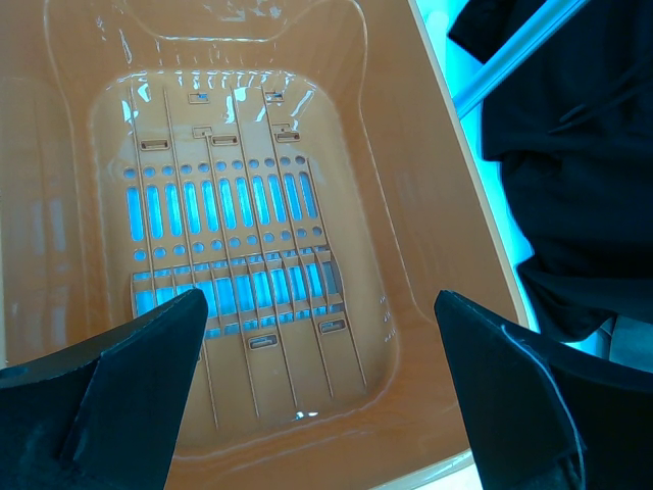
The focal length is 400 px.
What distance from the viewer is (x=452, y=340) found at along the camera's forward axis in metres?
0.135

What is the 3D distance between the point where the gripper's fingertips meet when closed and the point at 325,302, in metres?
0.219

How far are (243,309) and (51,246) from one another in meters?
0.148

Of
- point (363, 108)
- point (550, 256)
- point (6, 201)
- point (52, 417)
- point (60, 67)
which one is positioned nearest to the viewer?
point (52, 417)

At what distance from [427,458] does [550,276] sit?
31.2cm

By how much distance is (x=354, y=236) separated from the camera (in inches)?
15.49

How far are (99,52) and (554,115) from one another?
0.445m

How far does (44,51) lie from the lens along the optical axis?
27.9 cm

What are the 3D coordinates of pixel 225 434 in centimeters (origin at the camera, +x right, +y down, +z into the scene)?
(-8.1, 14.7, 31.3)

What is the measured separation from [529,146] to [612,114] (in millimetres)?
93

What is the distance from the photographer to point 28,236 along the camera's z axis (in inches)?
8.95

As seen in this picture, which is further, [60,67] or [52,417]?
[60,67]

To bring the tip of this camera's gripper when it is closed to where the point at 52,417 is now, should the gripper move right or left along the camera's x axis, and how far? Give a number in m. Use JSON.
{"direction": "left", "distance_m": 0.044}

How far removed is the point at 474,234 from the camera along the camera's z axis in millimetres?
267

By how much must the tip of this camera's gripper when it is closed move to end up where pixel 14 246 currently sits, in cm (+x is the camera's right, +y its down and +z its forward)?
(-16.7, -2.0, 6.3)

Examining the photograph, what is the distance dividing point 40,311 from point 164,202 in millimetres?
147

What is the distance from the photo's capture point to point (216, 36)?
366 millimetres

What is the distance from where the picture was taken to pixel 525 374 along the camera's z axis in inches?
3.37

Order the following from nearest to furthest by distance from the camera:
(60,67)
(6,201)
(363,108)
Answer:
(6,201), (60,67), (363,108)

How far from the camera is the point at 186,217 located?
352 millimetres

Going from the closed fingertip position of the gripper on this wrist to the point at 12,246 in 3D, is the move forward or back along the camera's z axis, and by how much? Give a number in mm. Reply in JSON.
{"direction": "forward", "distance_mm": 61}

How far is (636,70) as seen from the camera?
0.347 metres

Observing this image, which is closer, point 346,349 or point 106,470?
point 106,470

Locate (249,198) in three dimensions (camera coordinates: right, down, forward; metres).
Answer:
(-0.074, -0.047, 0.374)

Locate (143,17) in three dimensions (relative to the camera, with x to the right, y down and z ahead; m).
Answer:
(-0.153, -0.191, 0.326)

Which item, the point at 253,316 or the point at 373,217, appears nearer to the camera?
the point at 253,316

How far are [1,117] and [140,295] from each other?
15.4cm
